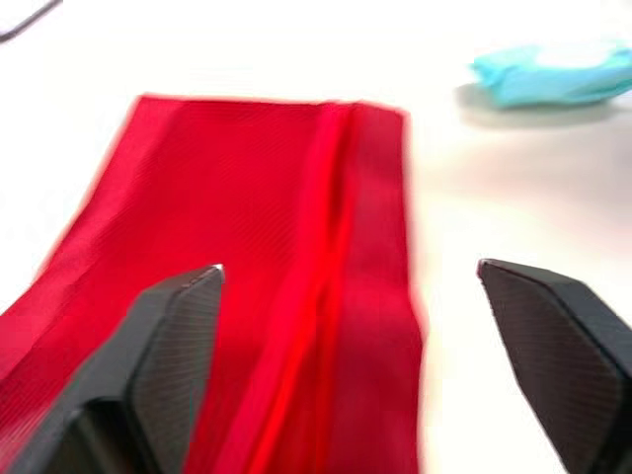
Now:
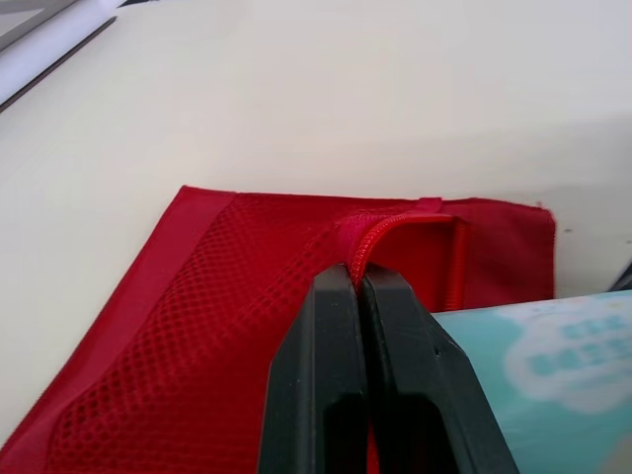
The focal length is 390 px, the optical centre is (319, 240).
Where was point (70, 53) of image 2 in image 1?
out of view
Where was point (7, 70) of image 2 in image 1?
out of view
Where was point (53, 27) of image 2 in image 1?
out of view
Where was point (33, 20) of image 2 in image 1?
out of view
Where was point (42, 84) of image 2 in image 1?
out of view
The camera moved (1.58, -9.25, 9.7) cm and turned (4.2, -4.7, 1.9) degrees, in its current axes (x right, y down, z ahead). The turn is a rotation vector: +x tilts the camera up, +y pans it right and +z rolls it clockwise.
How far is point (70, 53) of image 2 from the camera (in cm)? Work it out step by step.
Match in image 1: out of view, so can't triangulate
Depth by eye ≈ 41.0 cm
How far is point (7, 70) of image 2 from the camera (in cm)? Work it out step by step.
Match in image 1: out of view, so can't triangulate
Depth by eye ≈ 34.5 cm
